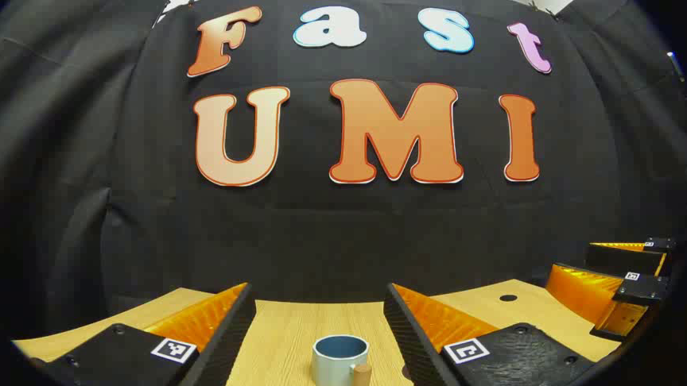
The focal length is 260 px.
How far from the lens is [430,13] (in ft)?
2.271

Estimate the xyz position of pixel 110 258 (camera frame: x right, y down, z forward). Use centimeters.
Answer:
(-79.3, 28.8, 58.0)

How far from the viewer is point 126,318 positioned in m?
0.402

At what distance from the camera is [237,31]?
0.741 metres

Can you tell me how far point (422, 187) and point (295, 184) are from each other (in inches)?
14.11

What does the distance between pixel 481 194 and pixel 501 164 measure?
12.3 centimetres

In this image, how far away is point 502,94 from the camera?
63.5 centimetres

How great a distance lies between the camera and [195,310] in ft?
0.304

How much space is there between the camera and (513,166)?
637 mm

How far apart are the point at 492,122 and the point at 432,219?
0.377 meters

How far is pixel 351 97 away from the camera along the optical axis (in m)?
0.682

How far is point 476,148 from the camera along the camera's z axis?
663 millimetres

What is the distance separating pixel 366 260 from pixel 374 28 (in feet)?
2.808

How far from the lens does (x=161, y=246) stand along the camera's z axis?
0.710m

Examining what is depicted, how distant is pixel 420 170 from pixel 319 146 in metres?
0.291

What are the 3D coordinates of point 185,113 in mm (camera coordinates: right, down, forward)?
(-573, -324, 758)

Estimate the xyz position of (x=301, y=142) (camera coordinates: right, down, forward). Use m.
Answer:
(-0.118, -0.164, 0.706)

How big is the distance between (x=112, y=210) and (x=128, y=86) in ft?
1.840
